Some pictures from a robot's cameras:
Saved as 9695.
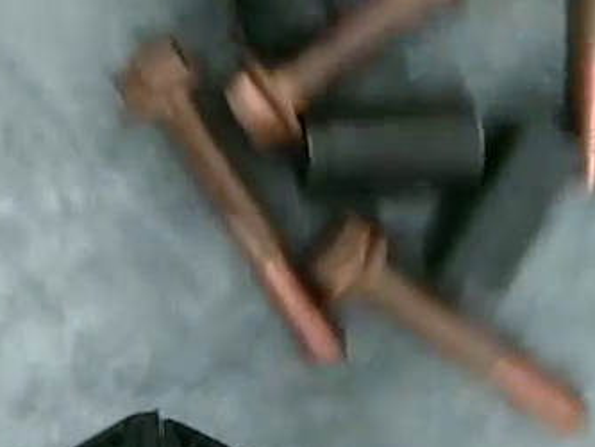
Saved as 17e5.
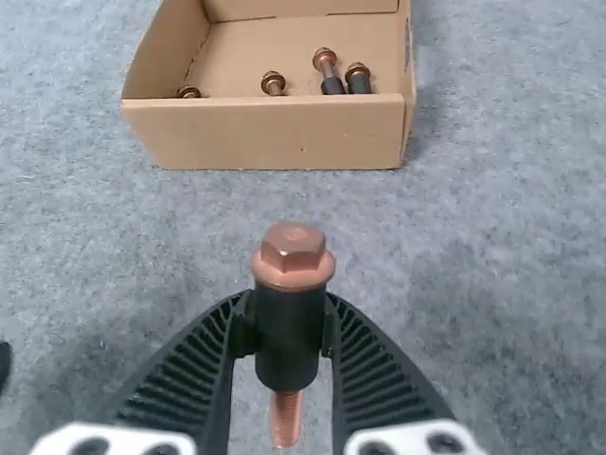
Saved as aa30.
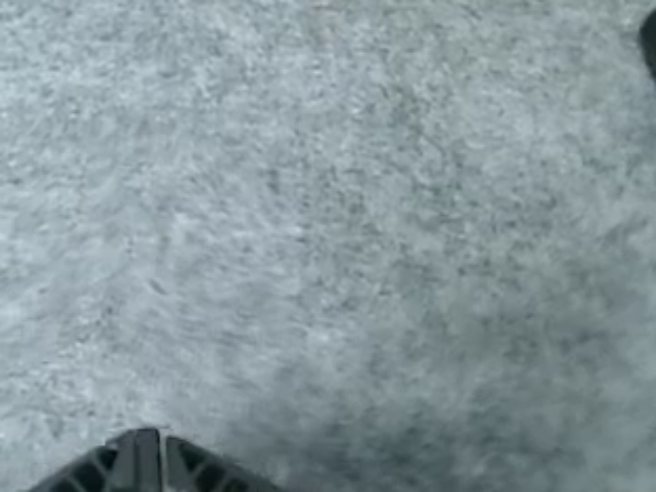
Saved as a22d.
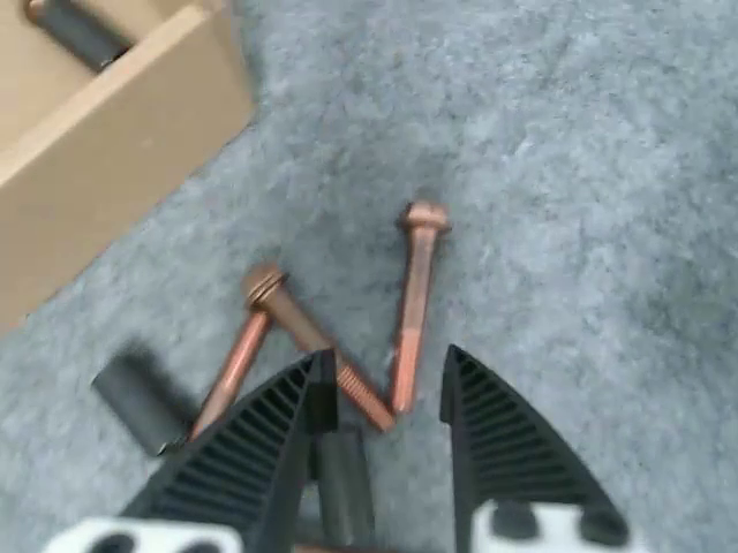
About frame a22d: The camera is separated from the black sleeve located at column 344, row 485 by 6.9in.
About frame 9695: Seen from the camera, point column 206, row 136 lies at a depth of 6.4in.
